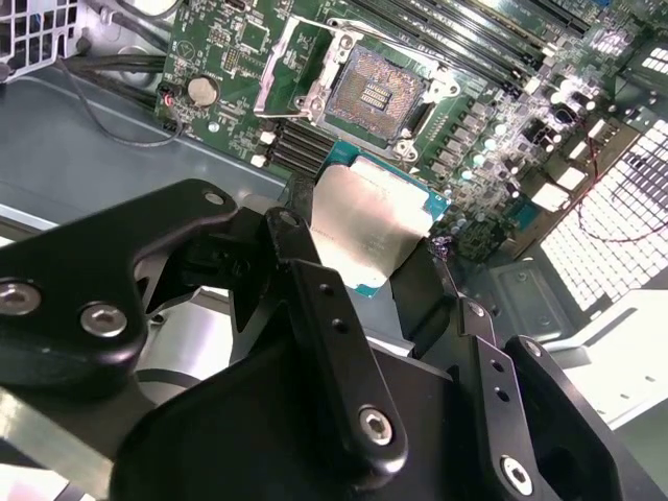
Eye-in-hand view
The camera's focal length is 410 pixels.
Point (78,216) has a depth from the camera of eight inches.
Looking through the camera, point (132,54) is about twelve inches away.
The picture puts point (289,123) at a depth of twelve inches.
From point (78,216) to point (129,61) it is six inches.
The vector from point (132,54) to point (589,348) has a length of fourteen inches.
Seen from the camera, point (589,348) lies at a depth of ten inches.
